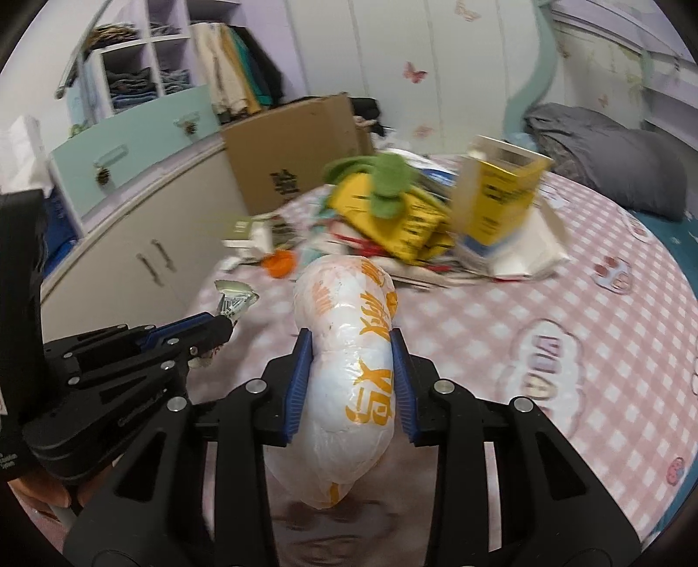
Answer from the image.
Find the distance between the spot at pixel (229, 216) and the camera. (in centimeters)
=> Roughly 98.8cm from the viewpoint.
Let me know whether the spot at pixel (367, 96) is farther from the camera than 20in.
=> yes
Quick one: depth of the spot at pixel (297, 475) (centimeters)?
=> It's 8.3cm away.
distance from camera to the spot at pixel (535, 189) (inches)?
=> That's 5.9in.
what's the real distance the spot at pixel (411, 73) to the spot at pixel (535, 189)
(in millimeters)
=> My estimate is 1394mm.
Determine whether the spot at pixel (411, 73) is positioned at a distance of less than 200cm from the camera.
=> yes
